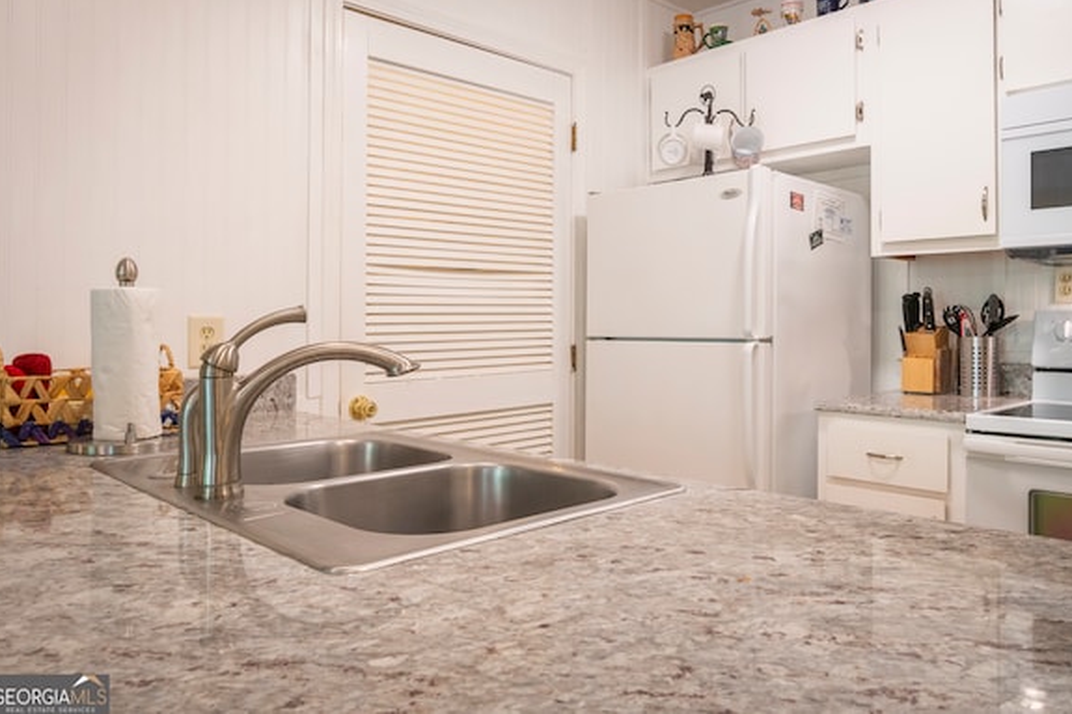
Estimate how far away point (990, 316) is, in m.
2.568
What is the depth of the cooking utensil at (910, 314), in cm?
271.9
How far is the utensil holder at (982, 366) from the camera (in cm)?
251.2
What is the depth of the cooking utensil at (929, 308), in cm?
268.2
